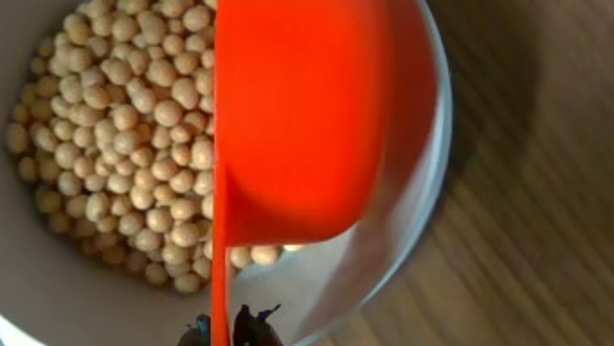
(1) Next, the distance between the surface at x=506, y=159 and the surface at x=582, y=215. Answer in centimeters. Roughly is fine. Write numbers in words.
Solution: three centimetres
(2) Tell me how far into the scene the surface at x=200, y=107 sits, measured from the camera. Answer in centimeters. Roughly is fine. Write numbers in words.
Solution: fifteen centimetres
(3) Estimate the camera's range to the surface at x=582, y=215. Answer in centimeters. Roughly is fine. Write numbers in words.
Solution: twenty-one centimetres
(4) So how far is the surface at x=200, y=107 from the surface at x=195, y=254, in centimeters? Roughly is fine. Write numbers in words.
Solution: four centimetres
